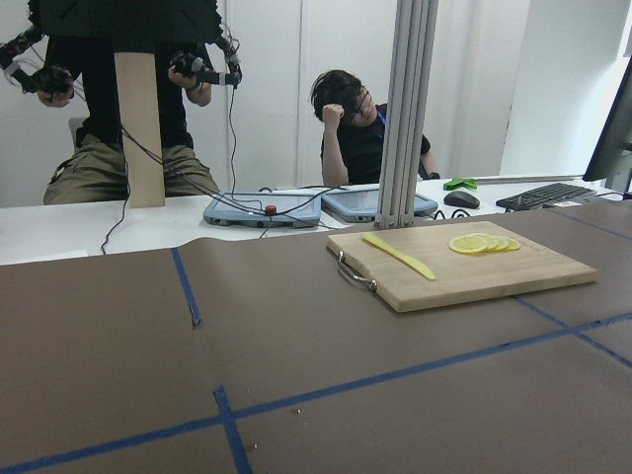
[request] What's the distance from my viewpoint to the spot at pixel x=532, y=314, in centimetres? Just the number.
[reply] 57.4
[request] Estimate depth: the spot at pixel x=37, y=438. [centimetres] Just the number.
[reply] 35.6
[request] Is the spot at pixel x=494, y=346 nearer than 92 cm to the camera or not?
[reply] yes
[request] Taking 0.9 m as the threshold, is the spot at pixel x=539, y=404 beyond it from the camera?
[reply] no
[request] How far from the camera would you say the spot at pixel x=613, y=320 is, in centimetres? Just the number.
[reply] 56.9
